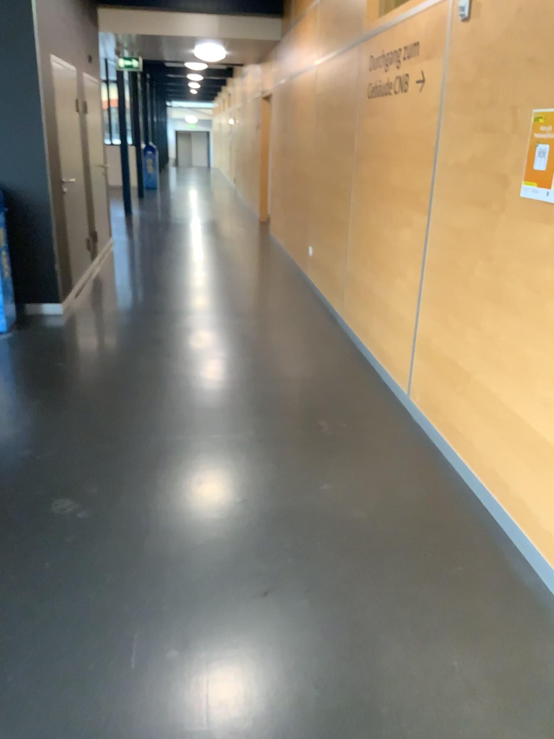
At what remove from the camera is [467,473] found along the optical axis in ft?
8.93

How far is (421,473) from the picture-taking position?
2.84 meters

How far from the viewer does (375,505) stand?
8.46 feet

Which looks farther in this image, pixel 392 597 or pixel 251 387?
pixel 251 387

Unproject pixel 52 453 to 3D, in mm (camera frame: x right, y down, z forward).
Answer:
(-1048, 430, 2902)

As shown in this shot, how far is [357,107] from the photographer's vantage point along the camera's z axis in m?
4.83

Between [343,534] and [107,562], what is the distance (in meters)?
0.88

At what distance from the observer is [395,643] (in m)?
1.86

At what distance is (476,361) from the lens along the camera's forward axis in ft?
8.56

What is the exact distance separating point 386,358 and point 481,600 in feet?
6.70

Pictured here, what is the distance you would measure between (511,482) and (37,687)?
1.74m

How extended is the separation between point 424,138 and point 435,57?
1.21ft

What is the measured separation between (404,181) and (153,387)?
1864 mm

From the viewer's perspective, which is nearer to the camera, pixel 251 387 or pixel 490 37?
pixel 490 37

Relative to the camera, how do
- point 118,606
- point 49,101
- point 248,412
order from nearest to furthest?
point 118,606 → point 248,412 → point 49,101

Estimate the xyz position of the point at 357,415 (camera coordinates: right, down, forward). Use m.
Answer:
(0.45, 0.30, 3.42)

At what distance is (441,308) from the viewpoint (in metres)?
2.97

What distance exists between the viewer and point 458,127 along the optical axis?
108 inches

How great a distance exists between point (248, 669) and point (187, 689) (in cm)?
18

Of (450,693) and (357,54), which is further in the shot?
(357,54)

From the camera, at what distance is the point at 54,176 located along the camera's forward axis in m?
4.70

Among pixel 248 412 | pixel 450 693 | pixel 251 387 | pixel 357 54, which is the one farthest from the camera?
pixel 357 54

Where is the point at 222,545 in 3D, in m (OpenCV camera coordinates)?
(-0.20, 0.68, 2.29)
